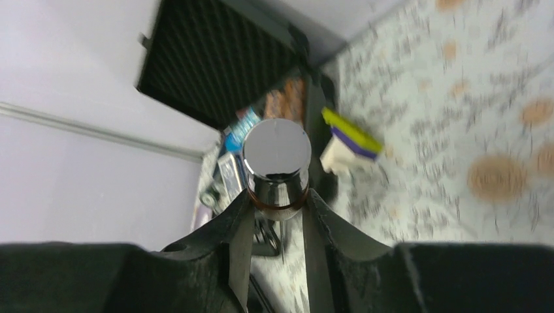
Say which is more distant from the camera: the point at (41, 26) or the point at (272, 45).

The point at (41, 26)

I need to know: is the point at (494, 171) over 40 cm from the camera? Reply YES or NO.

NO

Quick check: how far is the point at (447, 60) from the point at (232, 47)? Roughly is fine.

28 cm

